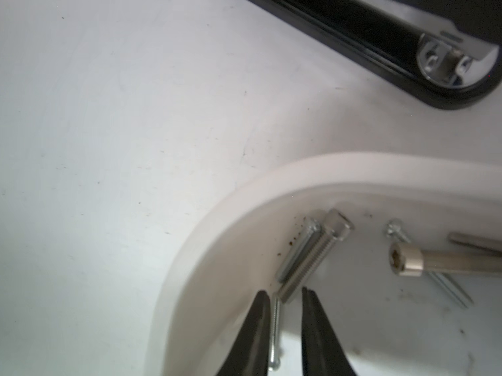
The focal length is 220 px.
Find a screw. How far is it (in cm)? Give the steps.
Location: (338, 227)
Edges: (277, 292), (345, 216)
Apparent span = sqrt((345 - 277)^2 + (292 - 216)^2) = 102 px
Real span: about 4.7 cm
Distance = focal length * real span / apparent span = 220 * 4.7 / 102 = 10.1 cm
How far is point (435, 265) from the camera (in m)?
0.090
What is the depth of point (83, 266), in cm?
14.4
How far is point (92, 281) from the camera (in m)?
0.142
